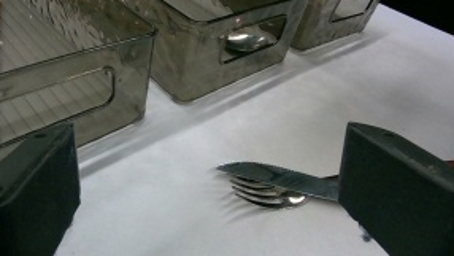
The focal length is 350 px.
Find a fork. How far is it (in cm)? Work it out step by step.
Position in the image: (270, 196)
Opposite edges: (232, 186), (301, 205)
Apparent size = sqrt((301 - 232)**2 + (205 - 186)**2) = 72 px
Actual size ~ 4.7 cm
Distance from the camera = focal length * actual size / apparent size = 350 * 4.7 / 72 = 22.8 cm
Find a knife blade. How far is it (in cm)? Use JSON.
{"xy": [316, 186], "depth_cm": 23.4}
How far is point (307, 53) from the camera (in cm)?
39.0
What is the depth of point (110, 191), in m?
0.217
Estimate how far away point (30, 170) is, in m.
0.072
